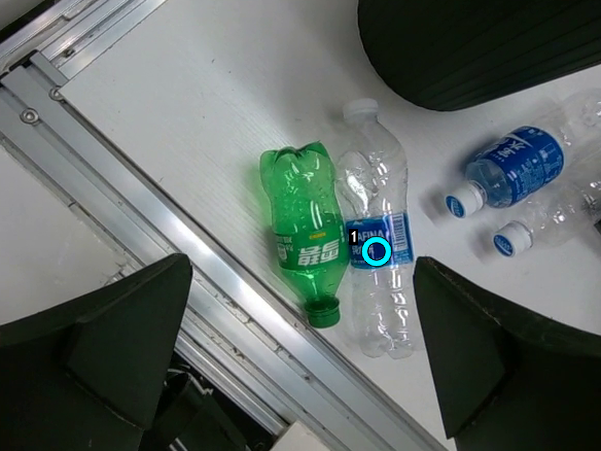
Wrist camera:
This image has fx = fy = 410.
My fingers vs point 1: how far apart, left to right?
Right 5.6 cm

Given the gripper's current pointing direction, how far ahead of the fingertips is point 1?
About 11.3 cm

